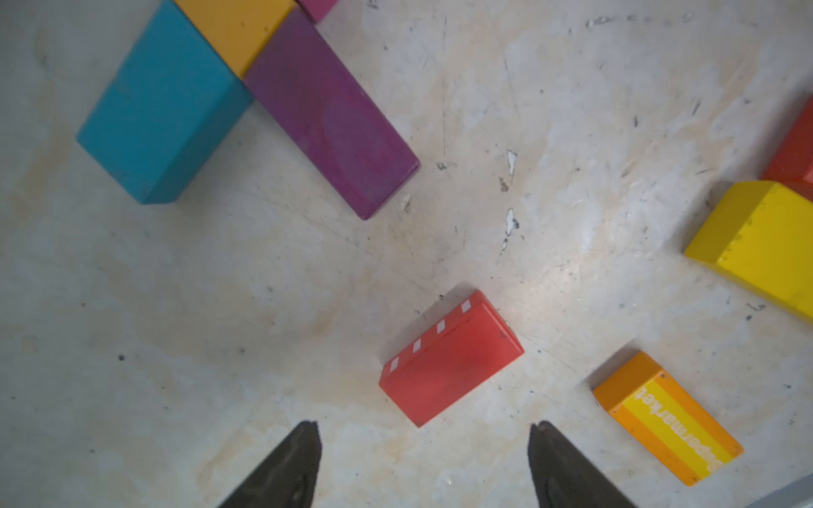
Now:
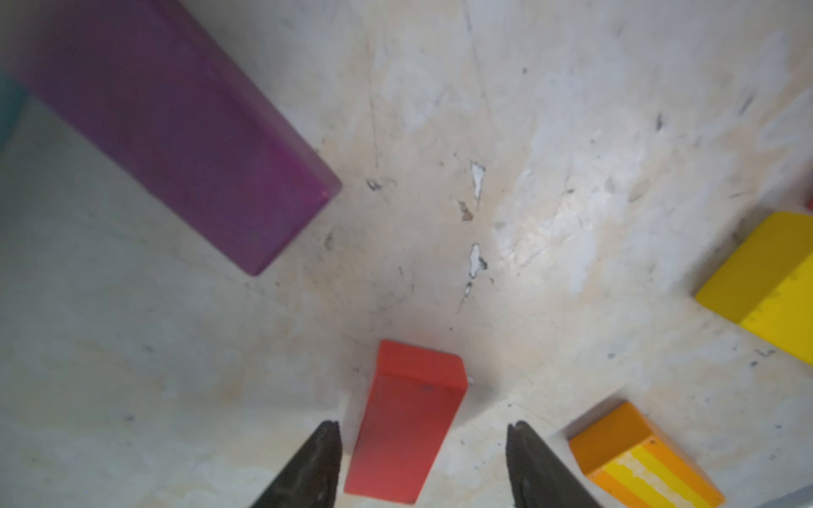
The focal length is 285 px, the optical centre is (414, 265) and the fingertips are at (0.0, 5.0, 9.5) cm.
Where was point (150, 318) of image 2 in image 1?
[276, 264]
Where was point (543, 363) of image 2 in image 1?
[566, 311]
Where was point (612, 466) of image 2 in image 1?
[630, 401]
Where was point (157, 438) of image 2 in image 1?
[258, 370]
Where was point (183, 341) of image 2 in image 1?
[295, 283]
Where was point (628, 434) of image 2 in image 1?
[642, 374]
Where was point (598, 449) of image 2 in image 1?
[618, 391]
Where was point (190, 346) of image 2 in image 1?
[299, 288]
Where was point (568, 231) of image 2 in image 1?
[578, 199]
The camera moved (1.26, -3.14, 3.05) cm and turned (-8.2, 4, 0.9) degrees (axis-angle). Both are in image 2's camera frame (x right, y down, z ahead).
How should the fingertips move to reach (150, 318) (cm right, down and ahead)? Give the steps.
Match in image 1: (276, 264)
Lens distortion: small
Corrected for the turn = (276, 264) rotated by (8.2, -4, -0.9) degrees = (249, 225)
Parallax in x = 249 - 150 = 99 px
Pixels from centre = 249 - 414 = -165 px
Depth = (focal length · move right - pixels from centre · move ahead) / parallax = (285 · 1.26 - (-165) · 3.05) / 99 = (359.1 - (-503.25)) / 99 = 862.35 / 99 = 8.7 cm
Right of the camera = (x - centre x) · depth / focal length = (150 - 414) · 8.7 / 285 = -8.1 cm
Down from the camera = (y - centre y) · depth / focal length = (318 - 265) · 8.7 / 285 = 1.6 cm
From the fingertips = (right, down, depth) - fingertips = (-8.1, 1.6, 8.7) - (0.0, 5.0, 9.5) = (-8.1, -3.4, -0.8) cm
Between the fingers? no
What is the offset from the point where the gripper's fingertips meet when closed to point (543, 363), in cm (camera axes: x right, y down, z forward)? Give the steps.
Match in image 1: (566, 311)
Lens distortion: small
Corrected for the turn = (566, 311) rotated by (8.2, -4, -0.9) degrees = (540, 267)
Parallax in y = 267 - 363 = -96 px
Pixels from centre = 267 - 265 = 2 px
Depth = (focal length · move down - pixels from centre · move ahead) / parallax = (285 · (-3.14) - 2 · 3.05) / (-96) = (-894.9 - 6.1) / (-96) = -901 / (-96) = 9.4 cm
Right of the camera ≈ 4.2 cm
Down from the camera ≈ 3.0 cm
From the fingertips = (right, down, depth) - fingertips = (4.2, 3.0, 9.4) - (0.0, 5.0, 9.5) = (4.2, -2.0, -0.1) cm
Between the fingers? no
